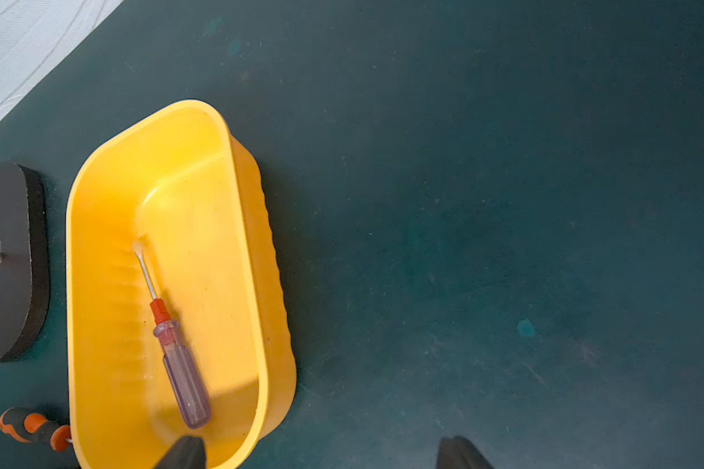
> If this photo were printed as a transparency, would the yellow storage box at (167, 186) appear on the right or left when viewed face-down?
Right
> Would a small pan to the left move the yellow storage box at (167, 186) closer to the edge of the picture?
No
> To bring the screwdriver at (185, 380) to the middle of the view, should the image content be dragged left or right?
Right
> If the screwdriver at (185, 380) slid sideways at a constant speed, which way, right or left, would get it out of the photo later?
Right
